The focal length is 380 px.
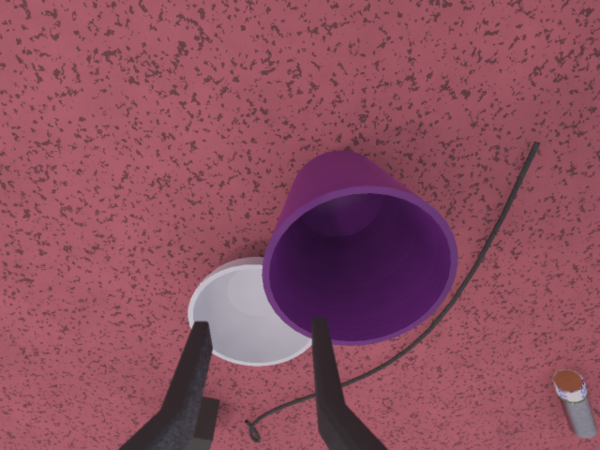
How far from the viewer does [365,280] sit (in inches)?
8.25

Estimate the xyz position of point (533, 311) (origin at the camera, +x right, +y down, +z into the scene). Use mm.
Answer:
(173, 64, 282)

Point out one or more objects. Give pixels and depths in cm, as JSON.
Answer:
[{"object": "battery", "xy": [575, 402], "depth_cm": 30.3}, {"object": "bowl", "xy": [244, 317], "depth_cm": 27.0}, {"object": "cup", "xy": [356, 253], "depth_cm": 22.7}]

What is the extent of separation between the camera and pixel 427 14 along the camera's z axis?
18.6cm

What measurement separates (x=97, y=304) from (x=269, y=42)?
21.0 cm

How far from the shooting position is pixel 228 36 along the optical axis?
0.617ft

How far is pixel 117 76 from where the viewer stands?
0.20 m

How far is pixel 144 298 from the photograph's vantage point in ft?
0.88

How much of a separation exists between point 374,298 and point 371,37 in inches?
5.19

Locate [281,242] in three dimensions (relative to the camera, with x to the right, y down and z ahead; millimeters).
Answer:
(-9, 9, 188)

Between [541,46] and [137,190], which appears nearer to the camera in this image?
[541,46]

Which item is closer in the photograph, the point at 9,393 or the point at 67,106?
the point at 67,106

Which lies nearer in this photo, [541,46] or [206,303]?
[541,46]

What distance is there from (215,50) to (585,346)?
0.34 metres

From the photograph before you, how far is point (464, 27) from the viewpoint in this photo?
0.620ft

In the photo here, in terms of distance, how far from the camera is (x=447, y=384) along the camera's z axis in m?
0.32

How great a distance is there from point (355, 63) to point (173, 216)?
0.14 meters

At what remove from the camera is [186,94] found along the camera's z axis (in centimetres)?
20.1
